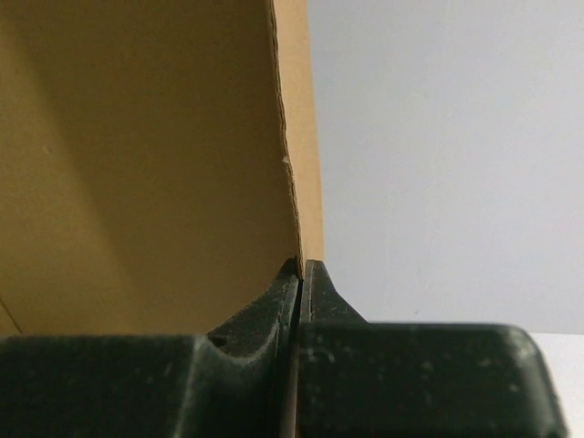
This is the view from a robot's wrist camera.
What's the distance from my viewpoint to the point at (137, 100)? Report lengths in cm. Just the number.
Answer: 15.2
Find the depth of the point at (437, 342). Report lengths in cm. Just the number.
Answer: 3.2
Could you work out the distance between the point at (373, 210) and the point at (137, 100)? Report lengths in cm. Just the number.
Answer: 50.6
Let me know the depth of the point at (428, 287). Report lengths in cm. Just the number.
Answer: 67.4
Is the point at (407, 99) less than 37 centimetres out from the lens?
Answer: Nope
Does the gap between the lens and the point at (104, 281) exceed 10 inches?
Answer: Nope
